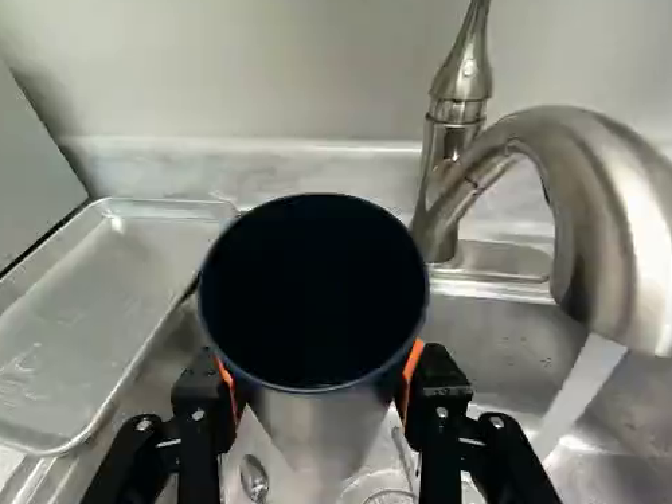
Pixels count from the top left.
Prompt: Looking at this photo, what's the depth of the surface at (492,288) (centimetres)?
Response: Roughly 34.1 cm.

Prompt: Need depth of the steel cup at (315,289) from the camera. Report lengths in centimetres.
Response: That's 15.8 cm.

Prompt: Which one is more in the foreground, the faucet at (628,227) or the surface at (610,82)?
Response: The nearer one is the faucet at (628,227).

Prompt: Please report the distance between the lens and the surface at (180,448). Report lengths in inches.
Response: Its depth is about 4.1 in.

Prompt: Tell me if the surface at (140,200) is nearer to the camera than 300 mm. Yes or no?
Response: no

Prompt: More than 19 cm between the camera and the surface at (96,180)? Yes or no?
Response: yes

